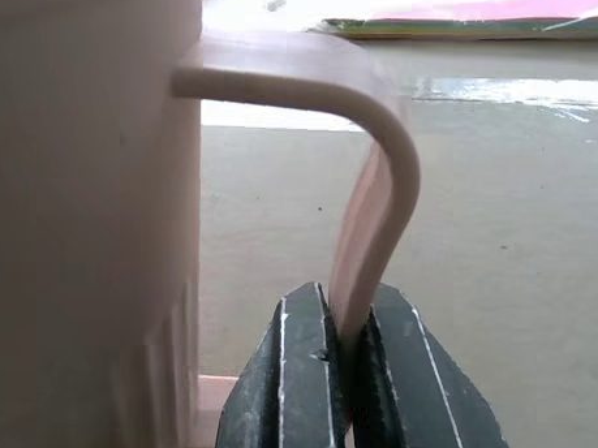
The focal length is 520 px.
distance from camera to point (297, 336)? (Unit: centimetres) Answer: approximately 7.2 cm
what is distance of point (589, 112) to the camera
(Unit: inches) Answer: approximately 9.5 in
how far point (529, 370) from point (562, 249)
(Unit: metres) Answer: approximately 0.054 m
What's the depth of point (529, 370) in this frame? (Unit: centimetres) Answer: approximately 13.3 cm
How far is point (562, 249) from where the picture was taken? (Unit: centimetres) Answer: approximately 17.0 cm
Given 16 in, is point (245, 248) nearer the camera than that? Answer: yes
